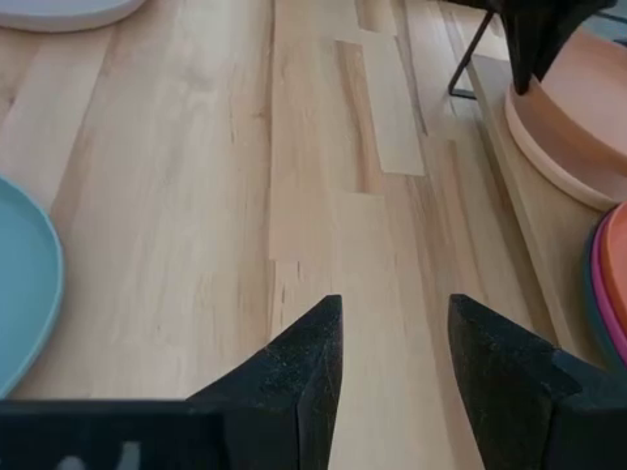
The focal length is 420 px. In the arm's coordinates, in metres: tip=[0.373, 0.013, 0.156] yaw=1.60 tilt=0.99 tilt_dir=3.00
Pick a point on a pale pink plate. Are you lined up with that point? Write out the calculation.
Pale pink plate: pixel (559, 166)
Where the gripper would land if lowered vertically: (306, 429)
Error right in the picture ≈ 0.169 m
Error up in the picture ≈ 0.182 m
Picture right, in the arm's axes = (cos(yaw), sin(yaw)) = (cos(1.60), sin(1.60)) = (-0.029, 1.000)
Picture up, in the arm's axes = (-sin(yaw), cos(yaw)) = (-1.000, -0.029)
Move = error right · picture right + error up · picture up = 0.169 · (-0.029, 1.000) + 0.182 · (-1.000, -0.029) = (-0.187, 0.164) m
Target = tip + move = (0.373, 0.013) + (-0.187, 0.164) = (0.186, 0.177) m
Length of the move = √((-0.187)² + 0.164²) = 0.249 m
Lined up (within 0.02 m)? 0.249 ≥ 0.02, so no
